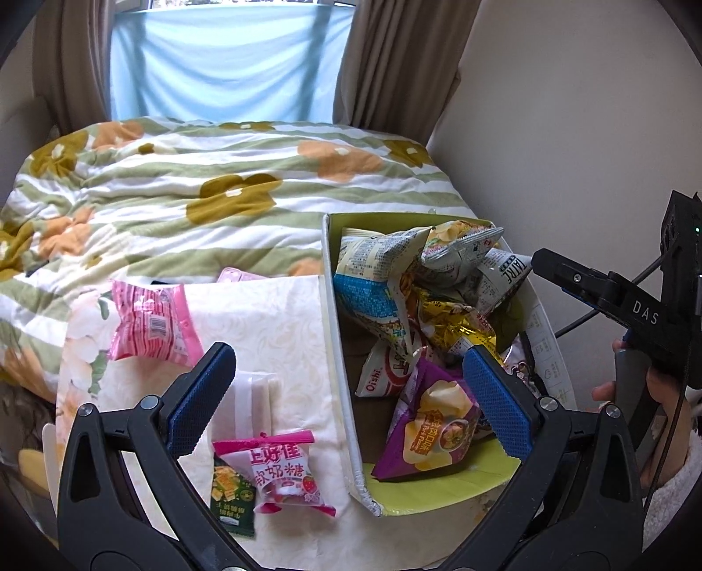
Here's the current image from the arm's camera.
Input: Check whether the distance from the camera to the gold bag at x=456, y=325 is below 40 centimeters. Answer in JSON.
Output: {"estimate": true}
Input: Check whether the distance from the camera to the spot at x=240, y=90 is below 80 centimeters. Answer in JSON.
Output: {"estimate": false}
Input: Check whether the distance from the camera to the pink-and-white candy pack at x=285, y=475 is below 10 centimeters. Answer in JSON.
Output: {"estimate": false}
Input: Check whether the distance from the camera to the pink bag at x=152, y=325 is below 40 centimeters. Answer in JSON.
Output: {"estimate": true}
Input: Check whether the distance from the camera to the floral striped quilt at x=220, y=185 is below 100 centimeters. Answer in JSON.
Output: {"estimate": true}
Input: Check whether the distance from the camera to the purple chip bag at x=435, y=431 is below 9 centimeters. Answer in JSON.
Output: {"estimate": false}
